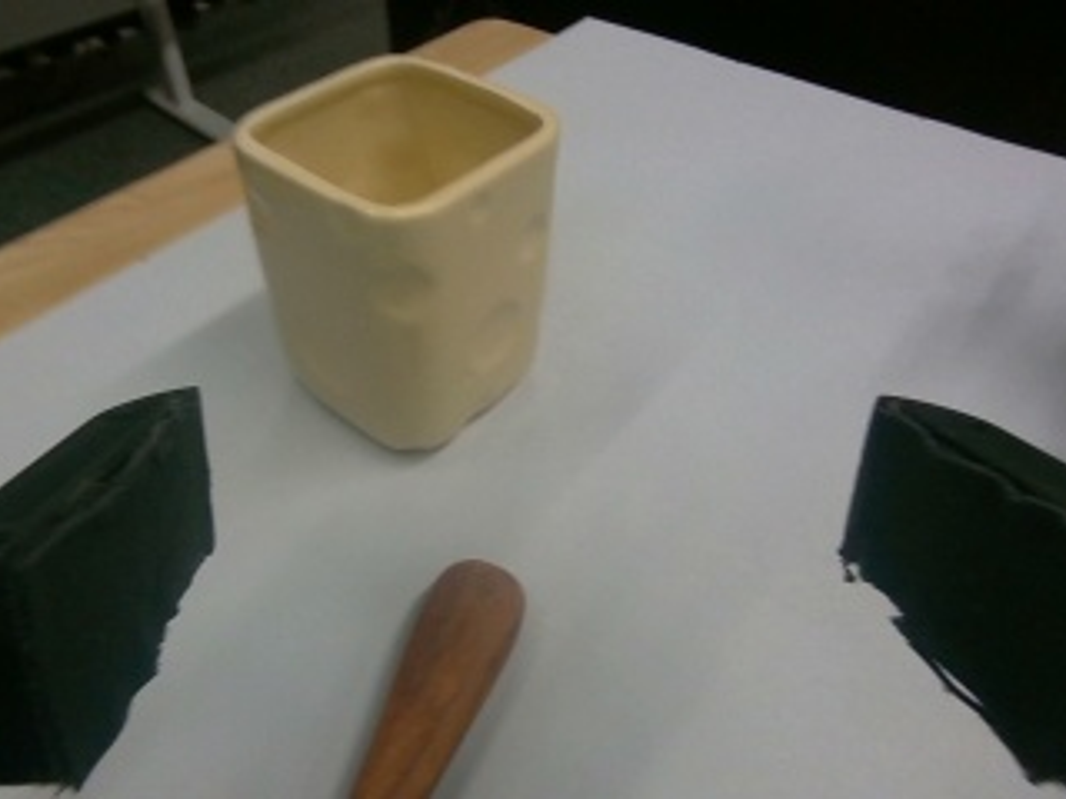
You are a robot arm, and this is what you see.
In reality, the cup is 98 millimeters wide.
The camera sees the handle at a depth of 216 millimeters.
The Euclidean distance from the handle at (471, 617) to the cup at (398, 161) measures 169 millimeters.
